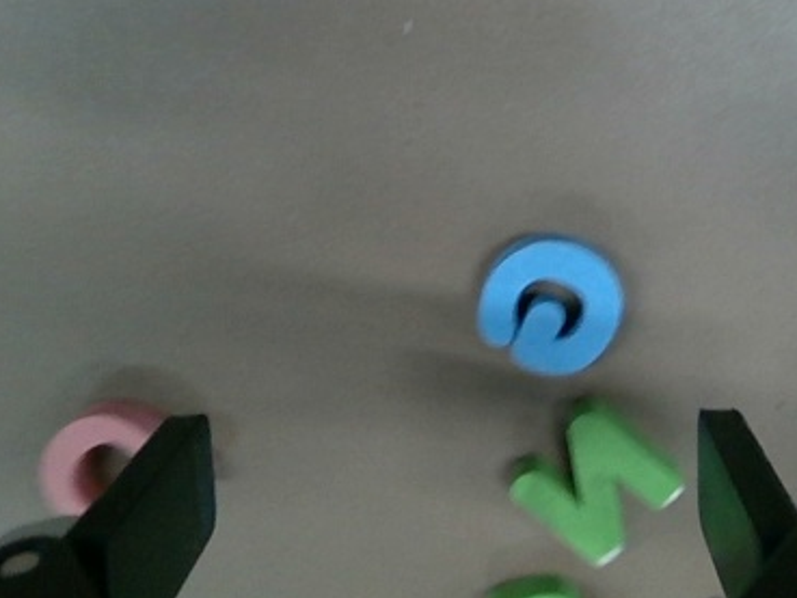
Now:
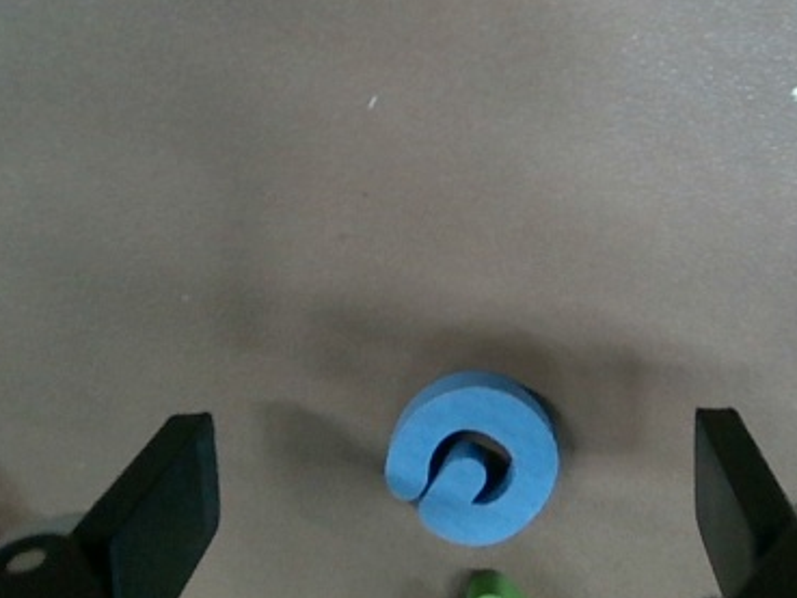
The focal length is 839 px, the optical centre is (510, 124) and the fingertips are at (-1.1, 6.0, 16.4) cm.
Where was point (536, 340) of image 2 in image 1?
[584, 198]
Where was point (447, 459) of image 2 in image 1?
[529, 307]
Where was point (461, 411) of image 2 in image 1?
[531, 265]
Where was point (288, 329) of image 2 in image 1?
[376, 227]
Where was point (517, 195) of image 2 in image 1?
[544, 77]
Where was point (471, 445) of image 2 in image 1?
[546, 293]
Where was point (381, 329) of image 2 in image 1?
[452, 212]
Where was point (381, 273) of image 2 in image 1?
[445, 166]
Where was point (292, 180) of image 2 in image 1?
[356, 103]
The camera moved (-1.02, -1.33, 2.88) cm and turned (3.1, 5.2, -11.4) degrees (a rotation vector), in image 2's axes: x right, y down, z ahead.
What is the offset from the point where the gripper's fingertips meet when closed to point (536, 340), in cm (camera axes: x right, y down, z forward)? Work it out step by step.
In image 1: (584, 198)
Lens distortion: small
Without the rotation = (584, 198) rotated by (-3.1, -5.2, 11.4) degrees = (488, 249)
Disparity in y = 249 - 340 = -91 px
Pixels from centre = 249 - 124 = 125 px
Depth = (focal length * move down - pixels from centre * move ahead) / disparity = (839 * (-1.33) - 125 * 2.88) / (-91) = (-1115.87 - 360) / (-91) = -1475.87 / (-91) = 16.2 cm
Right of the camera = (x - centre x) * depth / focal length = (536 - 510) * 16.2 / 839 = 0.5 cm
Down from the camera = (y - centre y) * depth / focal length = (340 - 124) * 16.2 / 839 = 4.2 cm
From the fingertips = (right, down, depth) - fingertips = (0.5, 4.2, 16.2) - (-1.1, 6.0, 16.4) = (1.6, -1.8, -0.2) cm
Between the fingers? maybe
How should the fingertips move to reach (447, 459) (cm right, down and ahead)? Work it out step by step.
In image 1: (529, 307)
Lens distortion: small
Without the rotation = (529, 307) rotated by (-3.1, -5.2, 11.4) degrees = (411, 348)
Disparity in y = 348 - 459 = -111 px
Pixels from centre = 348 - 124 = 224 px
Depth = (focal length * move down - pixels from centre * move ahead) / disparity = (839 * (-1.33) - 224 * 2.88) / (-111) = (-1115.87 - 645.12) / (-111) = -1760.99 / (-111) = 15.9 cm
Right of the camera = (x - centre x) * depth / focal length = (447 - 510) * 15.9 / 839 = -1.2 cm
Down from the camera = (y - centre y) * depth / focal length = (459 - 124) * 15.9 / 839 = 6.3 cm
From the fingertips = (right, down, depth) - fingertips = (-1.2, 6.3, 15.9) - (-1.1, 6.0, 16.4) = (-0.1, 0.3, -0.5) cm
Between the fingers? yes
